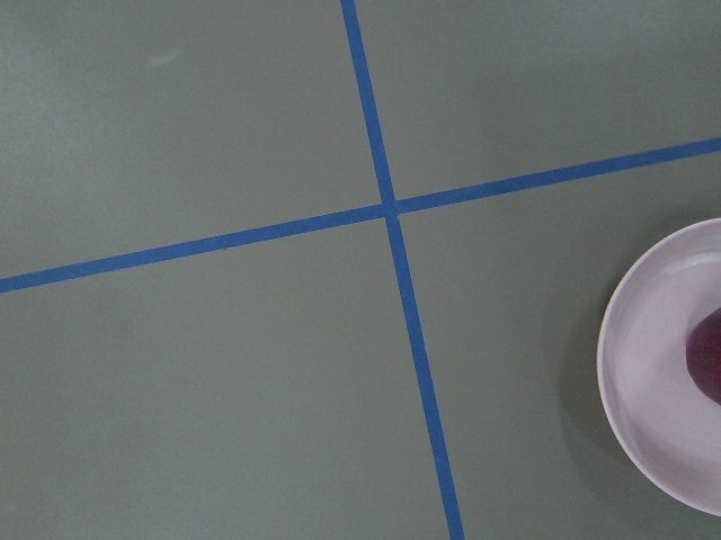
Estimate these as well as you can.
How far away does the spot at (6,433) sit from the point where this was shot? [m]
0.362 metres
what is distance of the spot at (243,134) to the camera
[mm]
373 millimetres
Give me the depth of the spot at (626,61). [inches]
14.8 inches
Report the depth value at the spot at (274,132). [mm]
373 millimetres
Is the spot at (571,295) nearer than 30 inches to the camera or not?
yes
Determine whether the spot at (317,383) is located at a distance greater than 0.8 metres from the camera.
no
